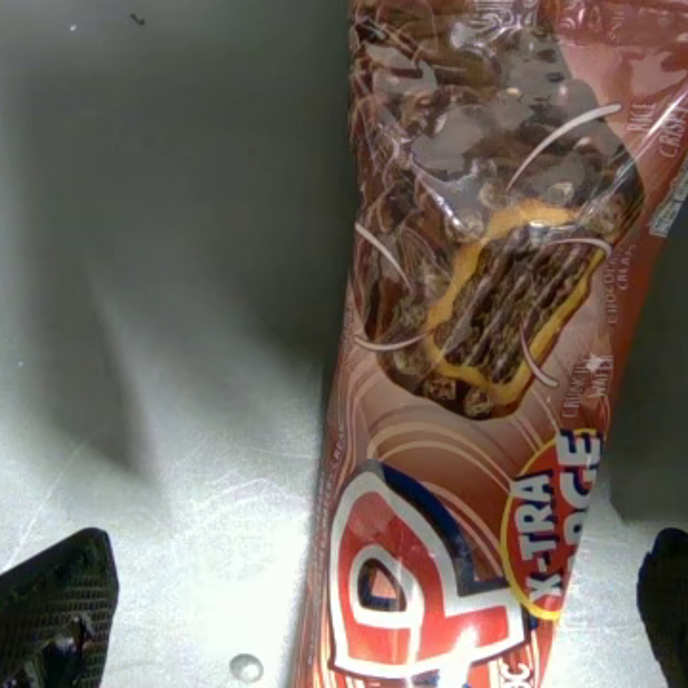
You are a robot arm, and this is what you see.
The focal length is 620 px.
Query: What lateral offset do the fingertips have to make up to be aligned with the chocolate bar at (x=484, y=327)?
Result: Right 0.015 m
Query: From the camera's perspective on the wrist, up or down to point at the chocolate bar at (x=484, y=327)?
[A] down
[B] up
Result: B
